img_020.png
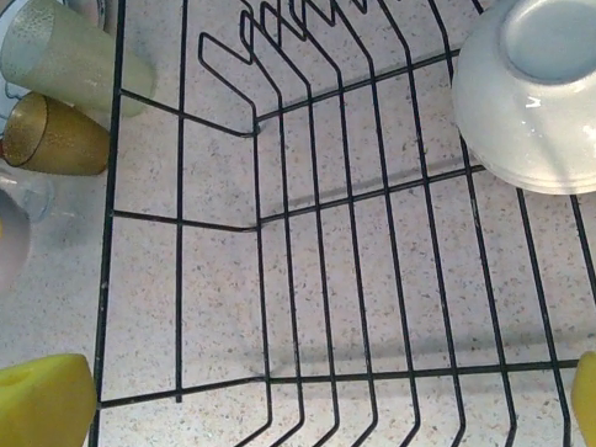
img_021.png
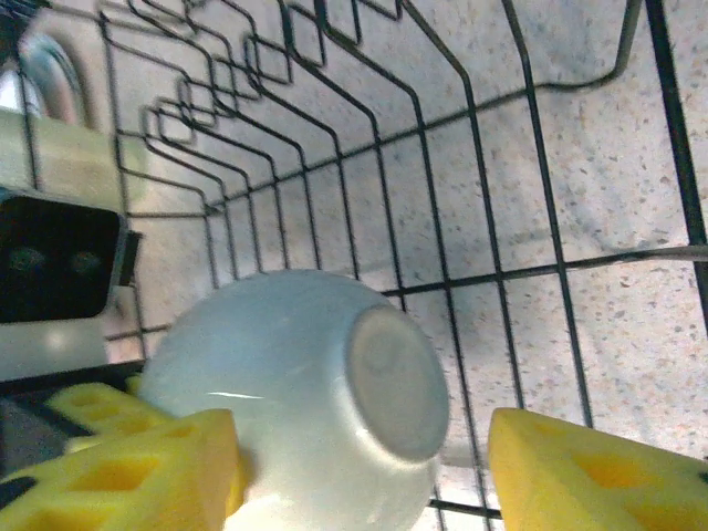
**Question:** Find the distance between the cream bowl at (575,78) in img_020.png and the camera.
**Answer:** 7.5 in

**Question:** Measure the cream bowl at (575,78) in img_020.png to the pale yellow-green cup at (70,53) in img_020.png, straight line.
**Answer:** 15.0 in

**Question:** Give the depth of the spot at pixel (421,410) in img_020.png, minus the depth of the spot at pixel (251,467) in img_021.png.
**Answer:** 7.1 in

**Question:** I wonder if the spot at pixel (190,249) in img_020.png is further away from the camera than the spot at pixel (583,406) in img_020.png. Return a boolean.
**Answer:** true

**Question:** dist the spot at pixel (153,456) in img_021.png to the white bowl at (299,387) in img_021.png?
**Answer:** 1.9 in

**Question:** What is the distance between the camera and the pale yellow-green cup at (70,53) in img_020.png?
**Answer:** 15.9 in

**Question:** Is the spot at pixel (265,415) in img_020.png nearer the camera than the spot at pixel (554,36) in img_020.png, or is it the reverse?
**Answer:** the spot at pixel (554,36) in img_020.png

